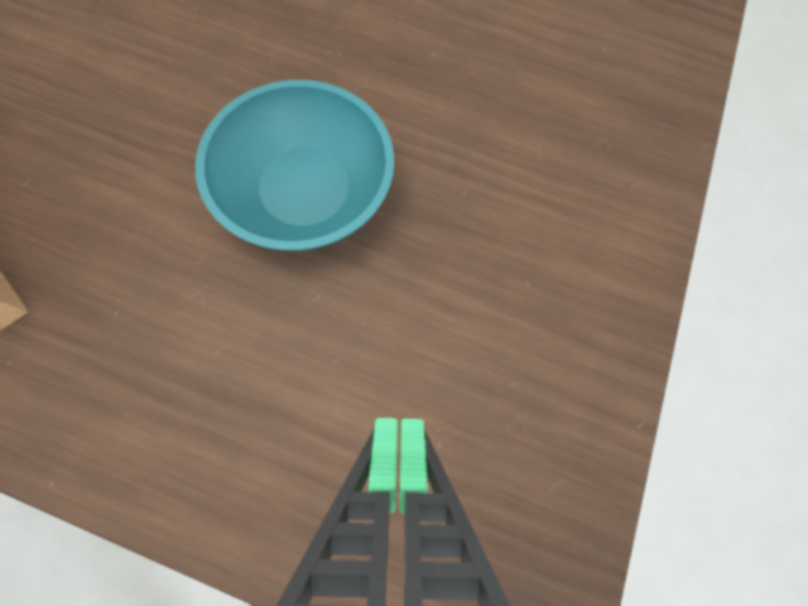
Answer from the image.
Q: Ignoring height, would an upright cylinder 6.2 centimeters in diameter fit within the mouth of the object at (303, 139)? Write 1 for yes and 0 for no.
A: 1
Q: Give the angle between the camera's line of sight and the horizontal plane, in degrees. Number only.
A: 73
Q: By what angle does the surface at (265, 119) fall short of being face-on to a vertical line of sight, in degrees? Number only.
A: 49
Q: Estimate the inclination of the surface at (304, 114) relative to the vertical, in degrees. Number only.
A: 43
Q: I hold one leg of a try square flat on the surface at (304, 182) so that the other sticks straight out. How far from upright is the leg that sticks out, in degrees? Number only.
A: 0
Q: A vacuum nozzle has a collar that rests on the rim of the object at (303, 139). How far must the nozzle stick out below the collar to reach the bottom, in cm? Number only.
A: 2.6
